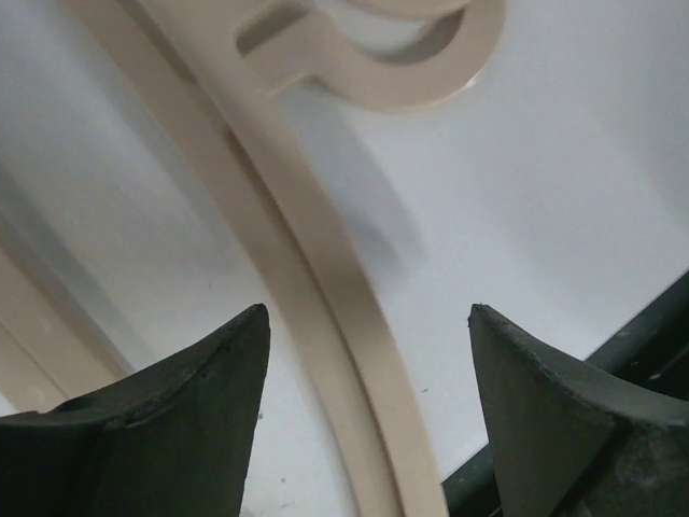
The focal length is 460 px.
1. Need depth of the surface at (3,201) from the camera.
6.6 in.
2. i need the depth for the surface at (564,246)
6.9 in.
3. Please report the distance between the lens and the surface at (617,330).
7.1 in.
4. For the log: distance between the surface at (3,201) and the surface at (605,137)?
8.7 in.
5. distance from camera to the surface at (605,137)?
6.8 in.
6. Please estimate how far the surface at (613,354) lies from the surface at (510,157).
3.7 in.
